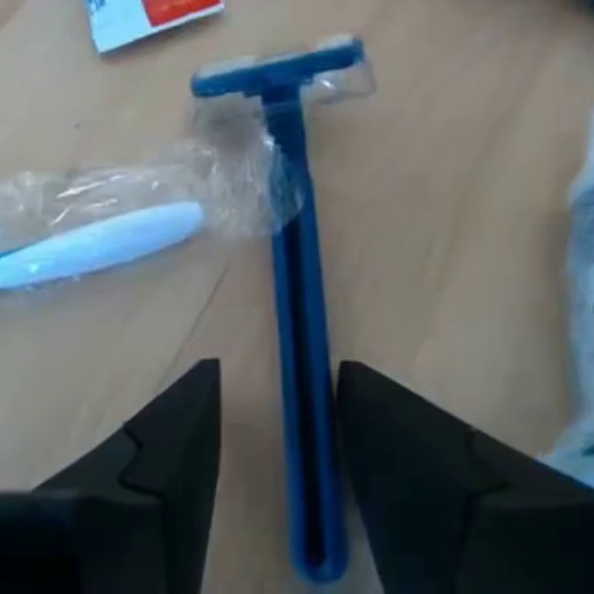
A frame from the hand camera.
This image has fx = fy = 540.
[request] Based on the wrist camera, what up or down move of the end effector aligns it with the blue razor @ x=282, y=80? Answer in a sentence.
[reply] In tool coordinates, the vertical delta from the gripper's pointing axis to the blue razor @ x=282, y=80 is 59 millimeters up.
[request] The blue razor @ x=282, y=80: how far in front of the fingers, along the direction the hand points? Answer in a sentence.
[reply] Only counting the approach direction, the blue razor @ x=282, y=80 is forward of the fingertip plane by 40 millimeters.
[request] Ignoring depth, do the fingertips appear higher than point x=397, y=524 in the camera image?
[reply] Yes.
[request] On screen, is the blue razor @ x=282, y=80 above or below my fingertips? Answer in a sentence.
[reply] In the picture, the blue razor @ x=282, y=80 is above the fingertips.
